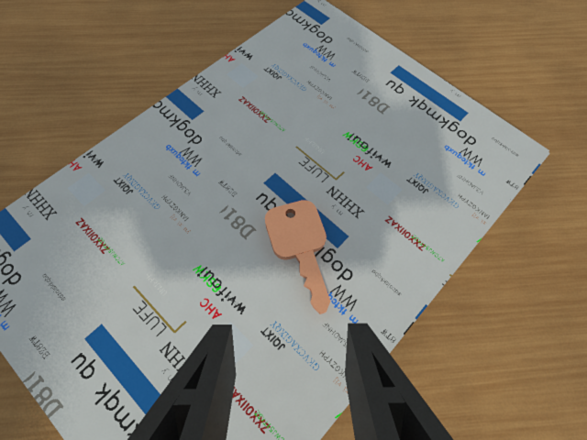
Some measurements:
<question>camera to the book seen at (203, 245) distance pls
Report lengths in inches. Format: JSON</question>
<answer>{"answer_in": 5.7}</answer>
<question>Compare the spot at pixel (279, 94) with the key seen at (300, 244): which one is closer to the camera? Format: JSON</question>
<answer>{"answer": "key seen at (300, 244)"}</answer>
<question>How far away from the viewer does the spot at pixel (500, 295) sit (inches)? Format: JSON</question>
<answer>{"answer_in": 6.3}</answer>
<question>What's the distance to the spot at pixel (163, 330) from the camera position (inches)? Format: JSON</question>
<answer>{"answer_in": 5.2}</answer>
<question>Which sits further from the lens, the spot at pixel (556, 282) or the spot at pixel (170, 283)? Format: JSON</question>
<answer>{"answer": "spot at pixel (556, 282)"}</answer>
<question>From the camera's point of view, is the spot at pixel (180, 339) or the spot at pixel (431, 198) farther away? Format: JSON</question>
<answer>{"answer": "spot at pixel (431, 198)"}</answer>
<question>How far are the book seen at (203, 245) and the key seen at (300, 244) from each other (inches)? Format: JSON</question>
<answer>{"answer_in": 1.5}</answer>
